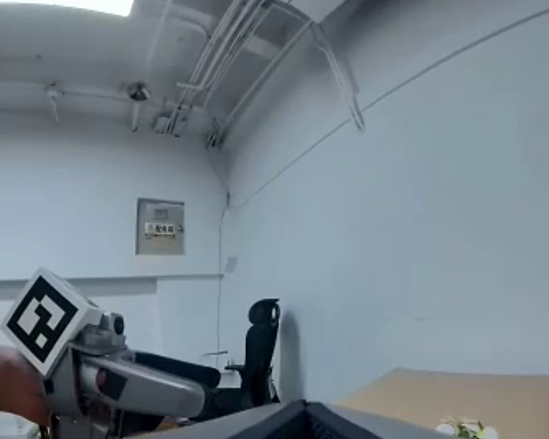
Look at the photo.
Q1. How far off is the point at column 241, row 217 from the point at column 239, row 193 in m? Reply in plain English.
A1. Measured in 3D, the distance from the point at column 239, row 193 to the point at column 241, row 217 is 0.23 meters.

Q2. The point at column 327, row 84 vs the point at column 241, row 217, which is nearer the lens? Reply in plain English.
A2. Between the point at column 327, row 84 and the point at column 241, row 217, the one more in the foreground is the point at column 327, row 84.

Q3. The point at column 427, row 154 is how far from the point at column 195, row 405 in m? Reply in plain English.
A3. The estimated distance from the point at column 427, row 154 to the point at column 195, row 405 is 1.20 meters.

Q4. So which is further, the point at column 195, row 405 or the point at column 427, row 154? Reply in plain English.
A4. Looking at the point at column 195, row 405 and the point at column 427, row 154, the one further back is the point at column 427, row 154.

